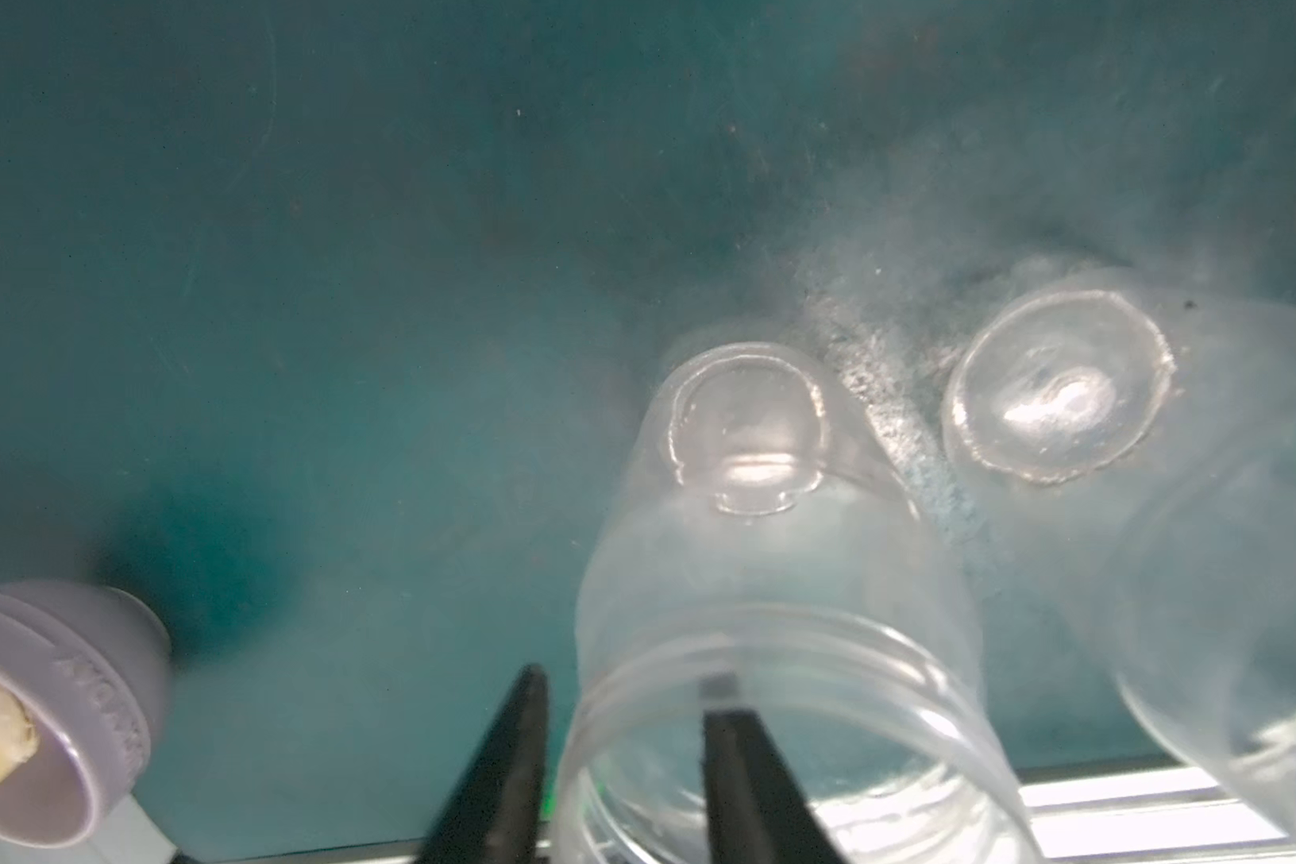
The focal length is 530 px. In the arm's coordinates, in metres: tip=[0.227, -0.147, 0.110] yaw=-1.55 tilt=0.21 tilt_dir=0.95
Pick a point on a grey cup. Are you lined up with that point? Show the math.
Grey cup: at (114, 651)
Spot straight below the gripper: (672, 449)
Offset right in the picture ≈ -0.238 m
Offset up in the picture ≈ -0.095 m
Picture right, in the arm's axes = (cos(yaw), sin(yaw)) = (cos(-1.55), sin(-1.55)) = (0.021, -1.000)
Picture up, in the arm's axes = (-sin(yaw), cos(yaw)) = (1.000, 0.021)
Move = offset right × picture right + offset up × picture up = -0.238 × (0.021, -1.000) + (-0.095) × (1.000, 0.021) = (-0.100, 0.236) m
Goal = tip + move = (0.227, -0.147) + (-0.100, 0.236) = (0.127, 0.089) m
Distance to move = √((-0.100)² + 0.236²) = 0.256 m
Lined up (within 0.02 m)? 0.256 ≥ 0.02, so no
